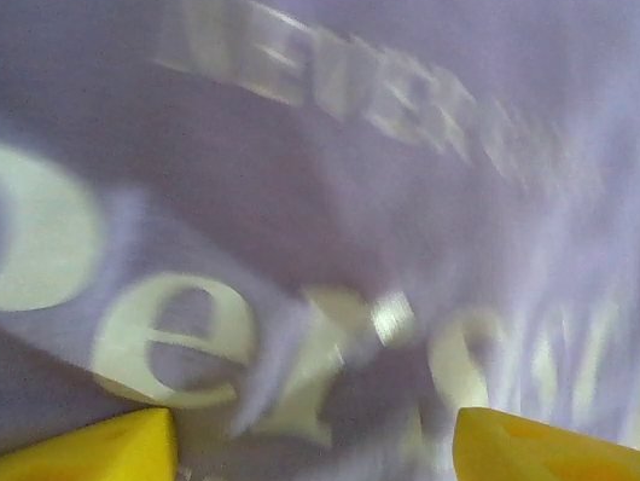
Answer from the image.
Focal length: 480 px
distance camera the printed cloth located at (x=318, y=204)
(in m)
Approximately 0.093 metres.

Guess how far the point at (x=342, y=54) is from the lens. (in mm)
Approximately 89 millimetres.

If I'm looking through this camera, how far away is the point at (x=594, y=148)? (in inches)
Approximately 5.4 inches.

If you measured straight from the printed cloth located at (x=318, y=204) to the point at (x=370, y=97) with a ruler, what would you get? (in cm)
Approximately 2.4 centimetres.

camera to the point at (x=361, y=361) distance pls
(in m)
Approximately 0.107 metres.

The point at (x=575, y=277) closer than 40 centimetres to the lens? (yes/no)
Yes.

